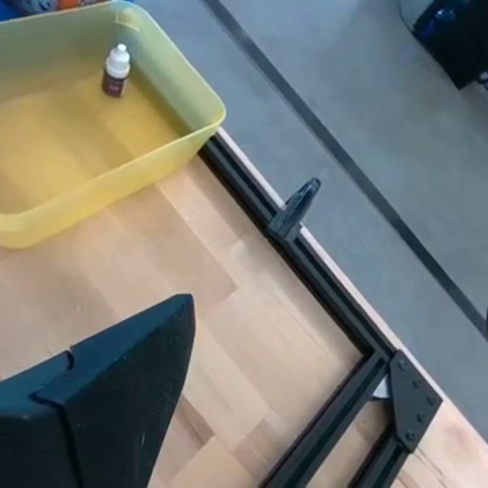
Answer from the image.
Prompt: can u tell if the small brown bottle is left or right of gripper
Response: left

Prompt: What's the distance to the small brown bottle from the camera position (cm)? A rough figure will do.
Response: 35 centimetres

